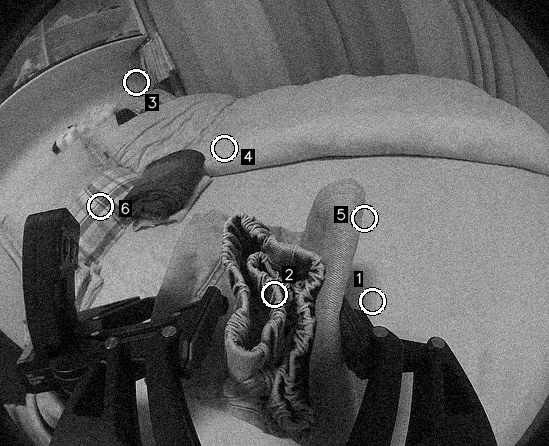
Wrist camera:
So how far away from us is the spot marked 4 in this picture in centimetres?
55.5 centimeters
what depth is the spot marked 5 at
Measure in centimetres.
29.3 centimeters
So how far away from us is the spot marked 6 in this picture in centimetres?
53.1 centimeters
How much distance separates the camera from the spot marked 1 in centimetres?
19.9 centimeters
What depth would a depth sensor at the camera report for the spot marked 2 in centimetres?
10.3 centimeters
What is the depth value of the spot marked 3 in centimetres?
98.0 centimeters
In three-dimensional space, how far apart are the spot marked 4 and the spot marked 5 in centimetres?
43.8 centimeters
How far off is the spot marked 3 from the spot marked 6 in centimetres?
117.6 centimeters
